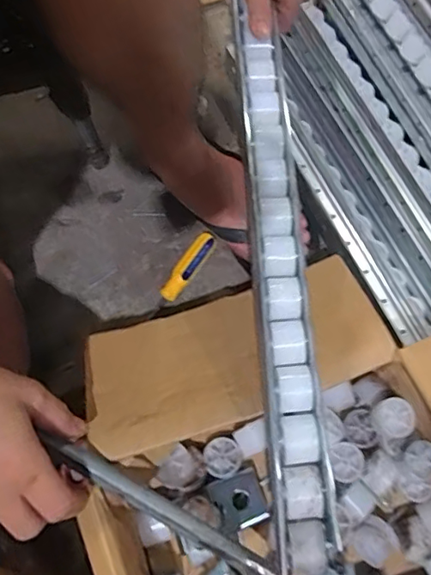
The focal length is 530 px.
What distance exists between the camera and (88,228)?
63.7 centimetres

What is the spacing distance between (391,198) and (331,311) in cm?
17.3

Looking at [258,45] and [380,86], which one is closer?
[258,45]

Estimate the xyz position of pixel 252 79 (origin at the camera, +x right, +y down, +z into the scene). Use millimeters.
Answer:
(35, -195, 476)

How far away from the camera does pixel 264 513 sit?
0.499 metres

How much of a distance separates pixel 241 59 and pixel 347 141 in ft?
0.590

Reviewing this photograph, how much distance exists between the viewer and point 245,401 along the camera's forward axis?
1.467 feet

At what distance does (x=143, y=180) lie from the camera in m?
0.649

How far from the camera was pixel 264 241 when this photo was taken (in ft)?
1.417

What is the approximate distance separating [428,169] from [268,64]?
22.6 cm

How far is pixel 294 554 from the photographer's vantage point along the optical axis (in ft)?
1.231

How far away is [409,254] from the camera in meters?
0.548

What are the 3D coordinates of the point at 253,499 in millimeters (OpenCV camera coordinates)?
(37, 192, 502)

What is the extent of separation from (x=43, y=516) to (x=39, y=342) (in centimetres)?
23.9

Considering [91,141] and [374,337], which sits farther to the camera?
[91,141]

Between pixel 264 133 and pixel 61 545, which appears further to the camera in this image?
pixel 61 545

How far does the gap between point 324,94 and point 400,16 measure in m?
0.125

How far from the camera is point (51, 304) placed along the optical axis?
60.5 centimetres

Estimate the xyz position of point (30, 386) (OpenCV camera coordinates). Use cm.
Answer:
(-12.4, 6.5, 38.1)

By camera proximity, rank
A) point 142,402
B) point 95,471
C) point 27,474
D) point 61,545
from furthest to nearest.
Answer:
point 61,545, point 142,402, point 95,471, point 27,474

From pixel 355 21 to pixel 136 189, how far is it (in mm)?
347

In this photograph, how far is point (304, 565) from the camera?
1.221 ft

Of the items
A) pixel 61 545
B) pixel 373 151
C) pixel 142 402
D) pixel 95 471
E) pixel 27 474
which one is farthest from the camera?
pixel 373 151
